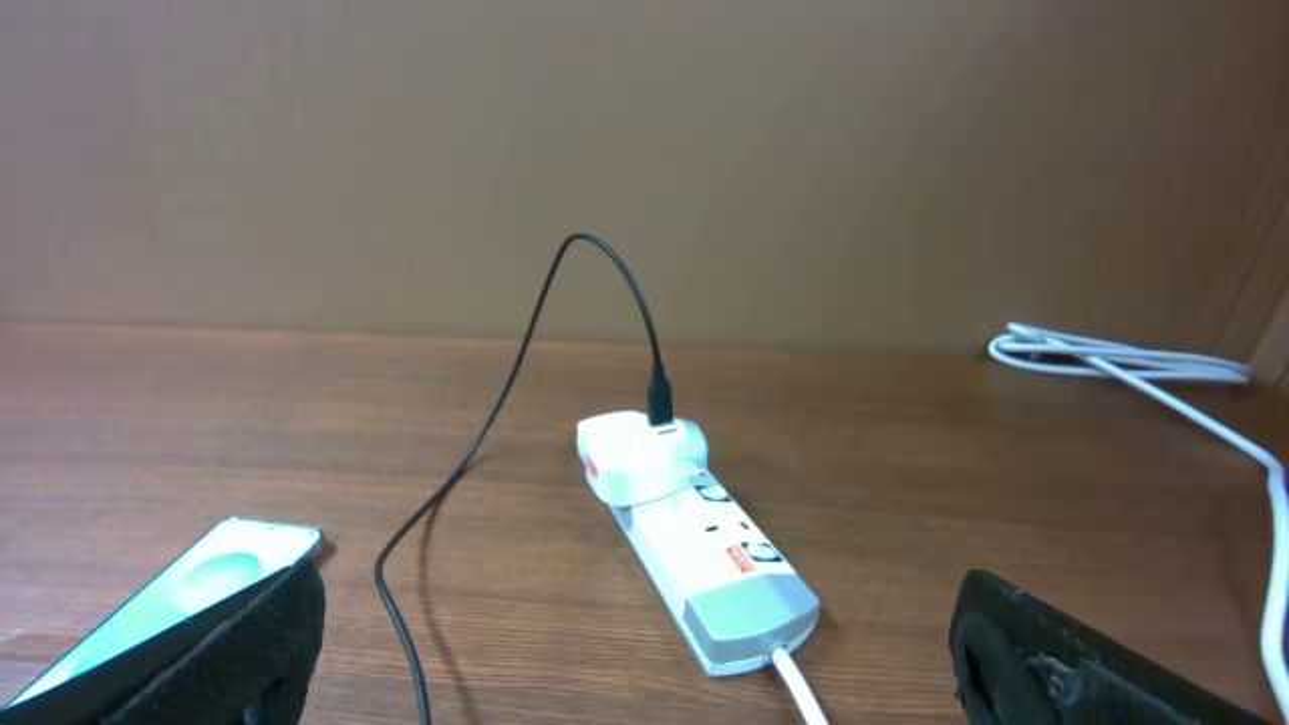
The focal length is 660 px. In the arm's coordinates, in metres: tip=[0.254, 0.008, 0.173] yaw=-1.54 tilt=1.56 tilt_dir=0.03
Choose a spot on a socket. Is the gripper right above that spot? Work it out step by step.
Socket: at (705, 552)
Spot straight below the gripper: below the image
Gap right in the image: about 0.038 m
Gap up in the image: about 0.195 m
Image right, in the arm's axes = (cos(yaw), sin(yaw)) = (cos(-1.54), sin(-1.54)) = (0.031, -1.000)
Image up, in the arm's axes = (-sin(yaw), cos(yaw)) = (1.000, 0.031)
Move = gap right * image right + gap up * image up = 0.038 * (0.031, -1.000) + 0.195 * (1.000, 0.031) = (0.196, -0.032) m
Goal = tip + move = (0.254, 0.008) + (0.196, -0.032) = (0.450, -0.024) m
Distance to move = sqrt(0.196^2 + (-0.032)^2) = 0.199 m
Lined up (within 0.02 m)? 0.199 >= 0.02, so no
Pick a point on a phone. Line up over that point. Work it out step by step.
Phone: at (188, 591)
Spot straight below the gripper: below the image
Gap right in the image: about -0.231 m
Gap up in the image: about 0.179 m
Image right, in the arm's axes = (cos(yaw), sin(yaw)) = (cos(-1.54), sin(-1.54)) = (0.031, -1.000)
Image up, in the arm's axes = (-sin(yaw), cos(yaw)) = (1.000, 0.031)
Move = gap right * image right + gap up * image up = -0.231 * (0.031, -1.000) + 0.179 * (1.000, 0.031) = (0.172, 0.237) m
Goal = tip + move = (0.254, 0.008) + (0.172, 0.237) = (0.426, 0.245) m
Distance to move = sqrt(0.172^2 + 0.237^2) = 0.293 m
Lined up before the move (within 0.02 m)? 0.293 >= 0.02, so no
